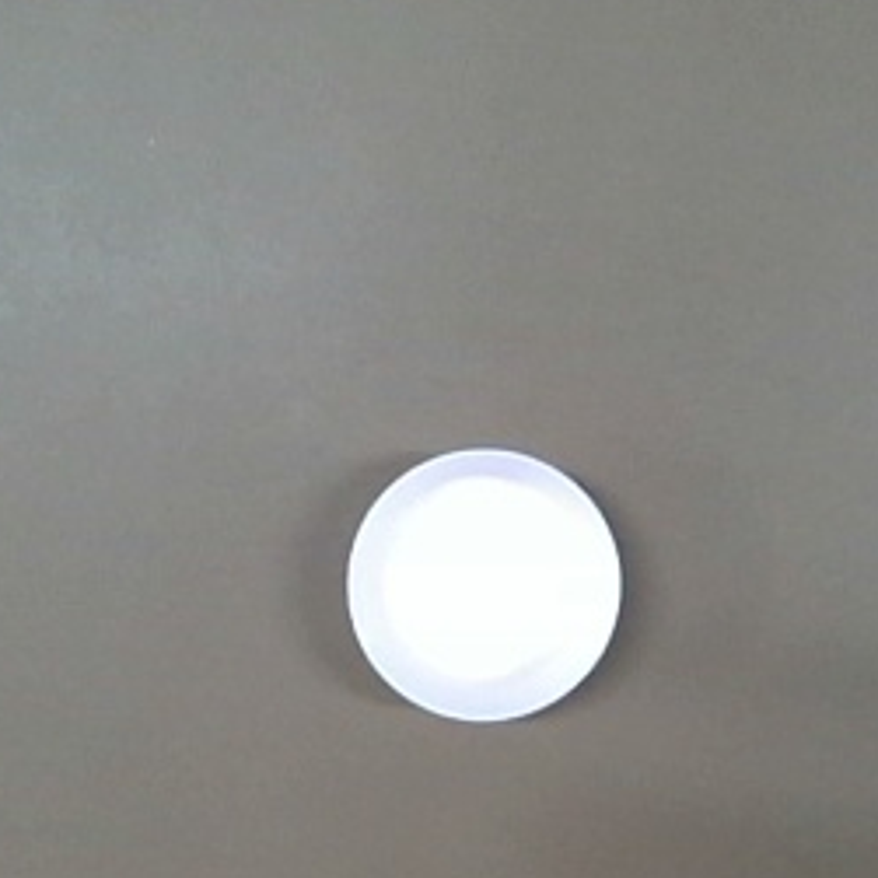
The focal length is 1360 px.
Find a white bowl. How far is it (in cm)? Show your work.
Location: (487, 568)
Opposite edges: (348, 584), (620, 584)
Apparent span = 620 - 348 = 272 px
Actual span ≈ 12.5 cm
Depth = focal length * actual span / apparent span = 1360 * 12.5 / 272 = 62.5 cm
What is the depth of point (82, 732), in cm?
65.3
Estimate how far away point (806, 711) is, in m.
0.650
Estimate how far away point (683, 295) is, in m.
0.621
